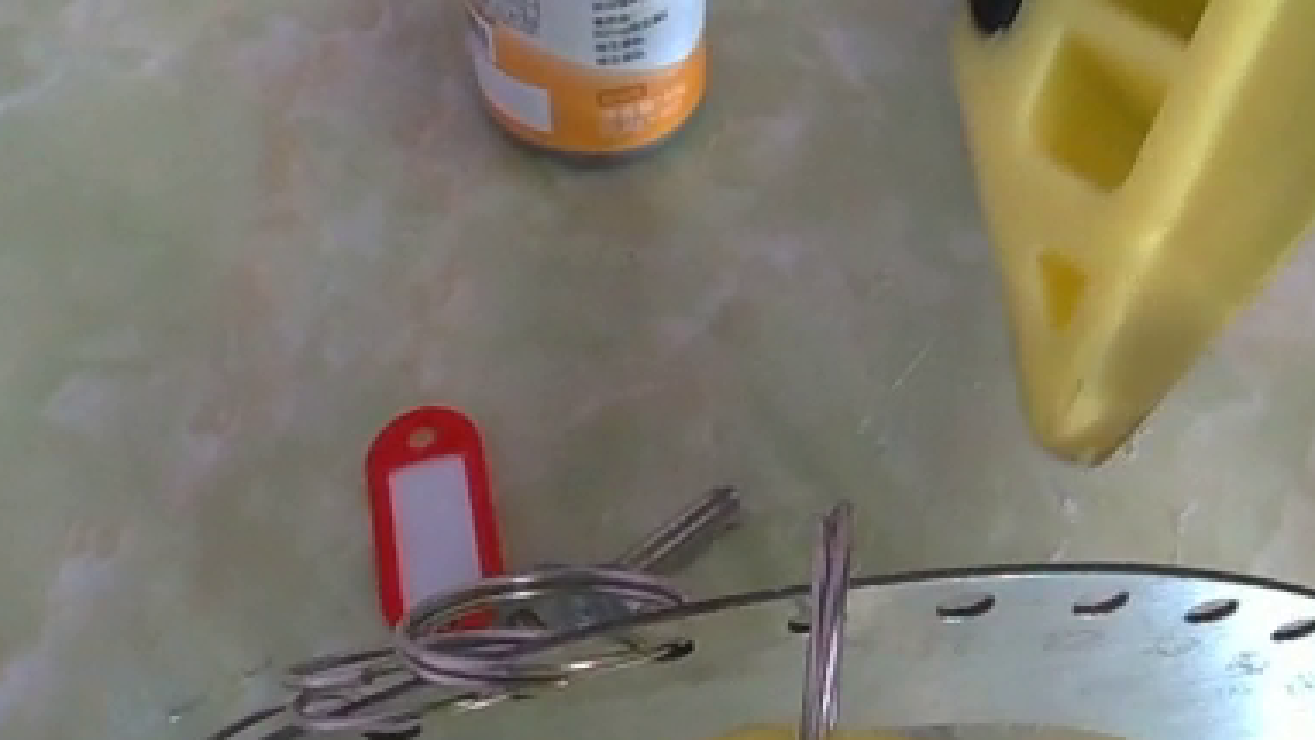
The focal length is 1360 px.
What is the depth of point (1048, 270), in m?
0.112
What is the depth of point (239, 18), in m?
0.328
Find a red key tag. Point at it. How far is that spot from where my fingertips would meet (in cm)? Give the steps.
Where the fingertips would meet: at (811, 718), depth: about 9.5 cm
Red key tag: at (432, 504), depth: about 25.1 cm
Forward = object depth - fingertip depth = 25.1 - 9.5 = 15.6 cm
Right of the fingertips: about -6.8 cm
Down from the fingertips: about 0.9 cm
Distance = sqrt(forward^2 + right^2 + down^2) = sqrt(15.6^2 + (-6.8)^2 + 0.9^2) = 17.0 cm
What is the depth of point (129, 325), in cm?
27.3
